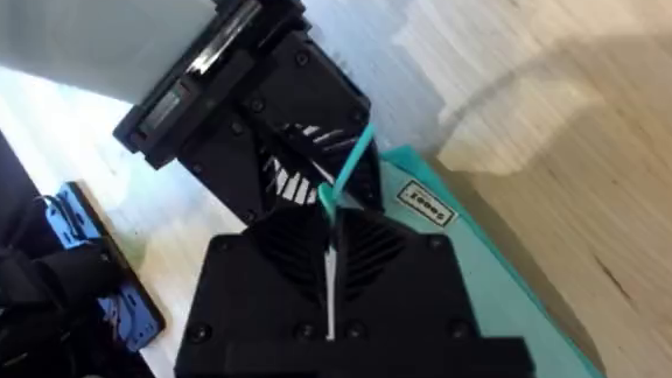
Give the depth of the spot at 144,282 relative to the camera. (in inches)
18.3 inches

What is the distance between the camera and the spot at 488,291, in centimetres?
24.9 centimetres

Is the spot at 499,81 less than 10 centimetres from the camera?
No

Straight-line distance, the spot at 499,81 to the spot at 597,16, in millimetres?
59 millimetres

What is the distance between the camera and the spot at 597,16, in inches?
9.4 inches

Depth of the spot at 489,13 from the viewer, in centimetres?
26.2 centimetres

